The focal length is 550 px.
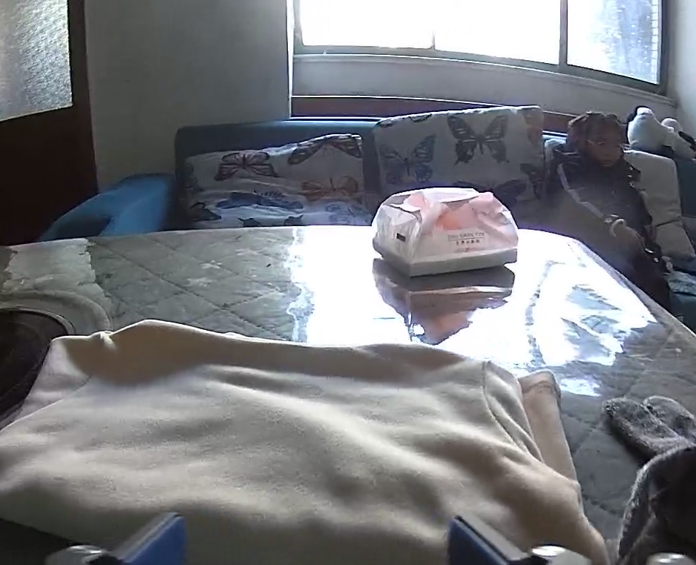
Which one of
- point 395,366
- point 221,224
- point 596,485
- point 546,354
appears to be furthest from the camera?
point 221,224

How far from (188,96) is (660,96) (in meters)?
2.422

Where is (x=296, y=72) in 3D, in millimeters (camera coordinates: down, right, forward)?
(-1019, -230, 2512)

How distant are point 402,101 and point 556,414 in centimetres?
226.1

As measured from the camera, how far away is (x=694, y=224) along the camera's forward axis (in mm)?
1911

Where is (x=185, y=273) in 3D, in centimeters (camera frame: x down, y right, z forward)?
(-1.1, -14.9, 49.4)

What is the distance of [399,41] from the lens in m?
2.615

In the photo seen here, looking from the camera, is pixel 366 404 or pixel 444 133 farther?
pixel 444 133

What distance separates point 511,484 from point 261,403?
0.381 ft

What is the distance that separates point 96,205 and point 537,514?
148.7cm

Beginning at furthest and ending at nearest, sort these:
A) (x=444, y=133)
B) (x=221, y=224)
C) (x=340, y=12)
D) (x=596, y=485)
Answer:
(x=340, y=12) > (x=444, y=133) > (x=221, y=224) > (x=596, y=485)

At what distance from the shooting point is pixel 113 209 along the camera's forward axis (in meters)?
1.374

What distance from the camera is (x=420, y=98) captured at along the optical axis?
247.6 cm

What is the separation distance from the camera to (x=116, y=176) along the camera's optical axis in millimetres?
2012

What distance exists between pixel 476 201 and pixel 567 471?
0.336 meters

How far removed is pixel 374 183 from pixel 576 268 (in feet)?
4.558

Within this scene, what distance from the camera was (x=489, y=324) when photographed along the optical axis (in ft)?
1.290

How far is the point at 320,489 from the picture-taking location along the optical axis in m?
0.189

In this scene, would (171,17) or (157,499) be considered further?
(171,17)

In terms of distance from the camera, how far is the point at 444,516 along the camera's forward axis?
17.6 centimetres

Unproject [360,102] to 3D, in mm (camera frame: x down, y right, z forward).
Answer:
(-767, 58, 2258)

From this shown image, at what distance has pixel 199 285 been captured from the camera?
46.1 centimetres

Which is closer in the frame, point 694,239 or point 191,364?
point 191,364
